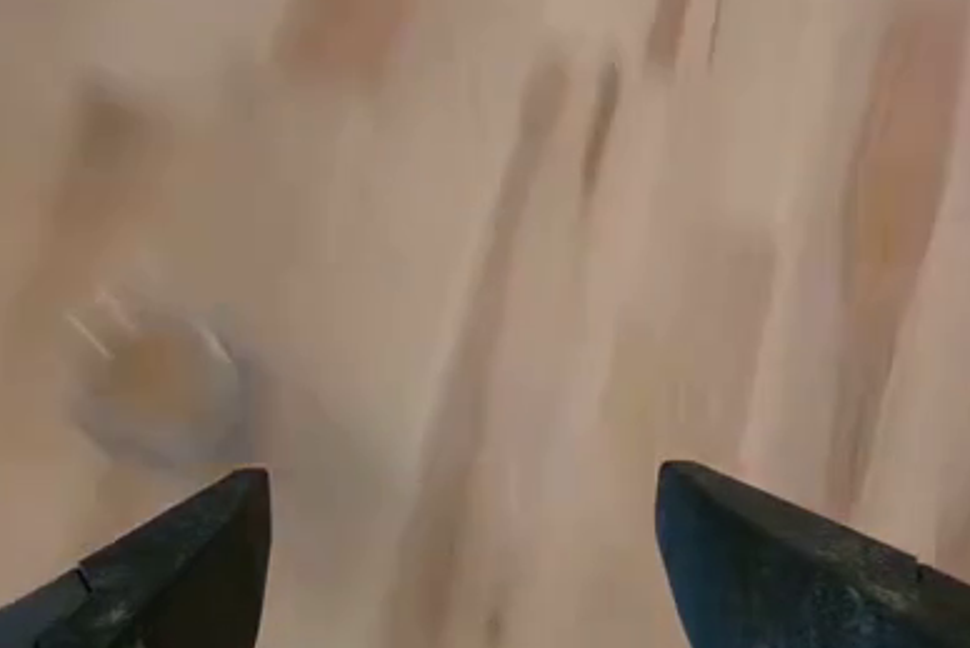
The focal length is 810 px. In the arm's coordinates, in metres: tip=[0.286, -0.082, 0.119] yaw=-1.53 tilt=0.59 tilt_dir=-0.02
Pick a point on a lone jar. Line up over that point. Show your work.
Lone jar: pixel (156, 379)
Going straight down, the gripper lands at: (400, 530)
Offset right in the picture ≈ -0.072 m
Offset up in the picture ≈ 0.044 m
Picture right, in the arm's axes = (cos(yaw), sin(yaw)) = (cos(-1.53), sin(-1.53)) = (0.041, -0.999)
Picture up, in the arm's axes = (-sin(yaw), cos(yaw)) = (0.999, 0.041)
Move = offset right × picture right + offset up × picture up = -0.072 × (0.041, -0.999) + 0.044 × (0.999, 0.041) = (0.041, 0.074) m
Goal = tip + move = (0.286, -0.082) + (0.041, 0.074) = (0.327, -0.008) m
Length of the move = √(0.041² + 0.074²) = 0.085 m
Already lined up (within 0.02 m)? 0.085 ≥ 0.02, so no
